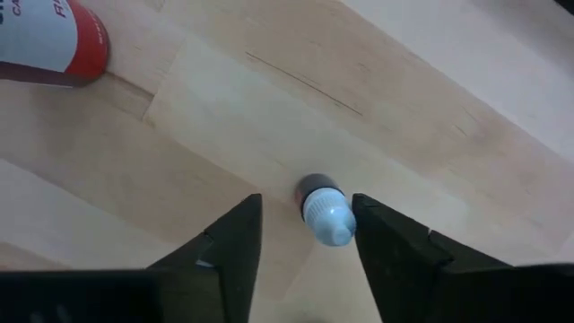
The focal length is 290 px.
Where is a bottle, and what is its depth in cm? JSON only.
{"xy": [327, 215], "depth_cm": 10.3}
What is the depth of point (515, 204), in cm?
14.4
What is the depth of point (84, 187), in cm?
12.9
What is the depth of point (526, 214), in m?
0.146
